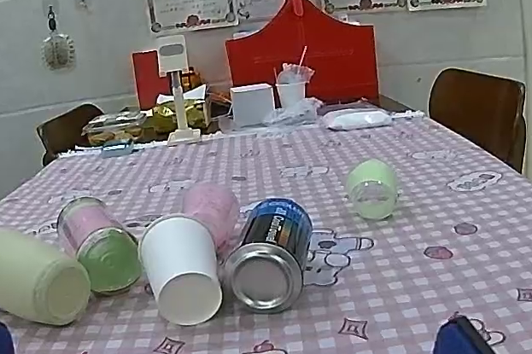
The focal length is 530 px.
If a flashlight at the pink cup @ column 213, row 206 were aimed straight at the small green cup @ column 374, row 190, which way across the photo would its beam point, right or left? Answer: Right
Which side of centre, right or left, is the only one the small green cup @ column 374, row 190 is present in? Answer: Right
